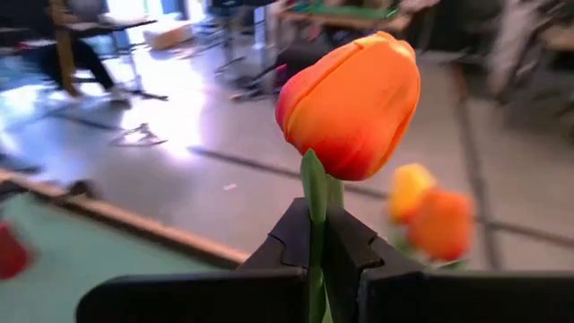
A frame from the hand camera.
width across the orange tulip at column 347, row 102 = 41 millimeters
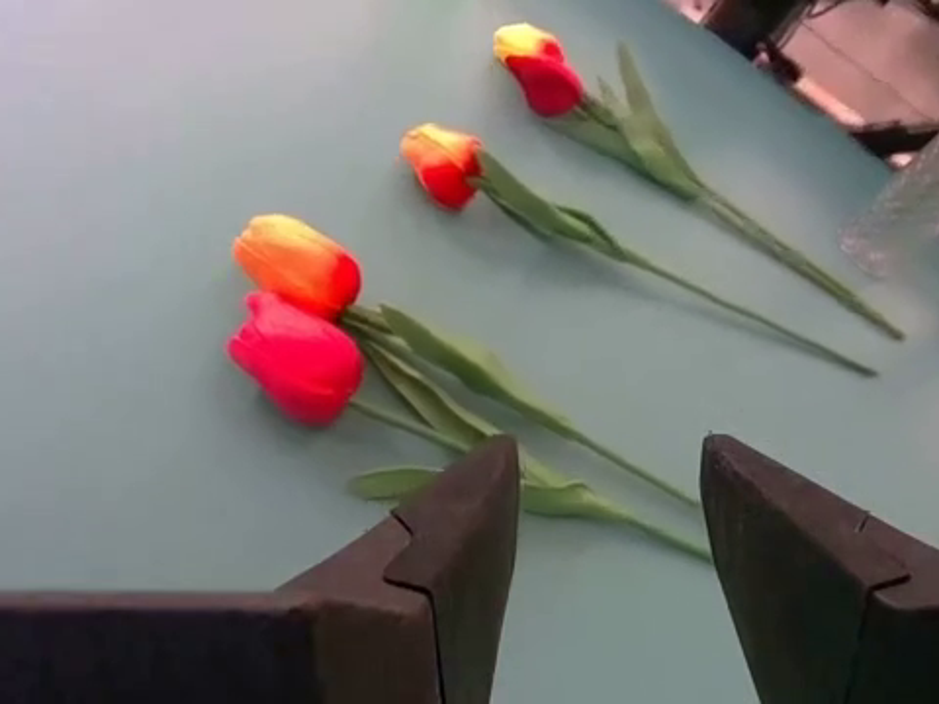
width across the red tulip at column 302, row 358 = 41 millimeters
